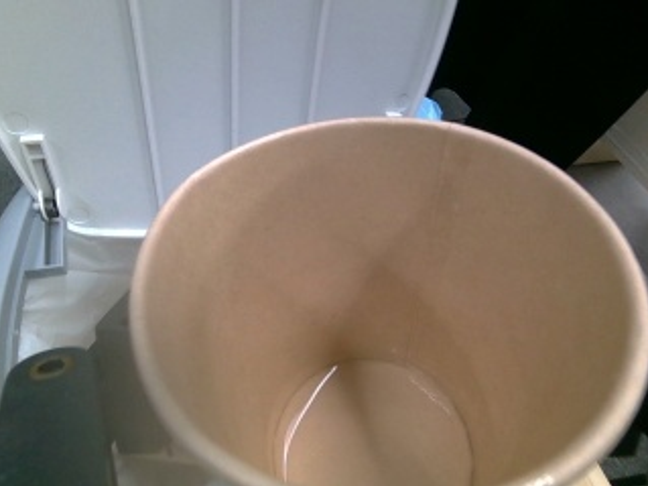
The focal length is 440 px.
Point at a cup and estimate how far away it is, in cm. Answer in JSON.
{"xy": [393, 312], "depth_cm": 15.0}
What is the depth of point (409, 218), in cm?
11.7
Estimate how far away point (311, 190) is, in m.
0.106
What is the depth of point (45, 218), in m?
0.169
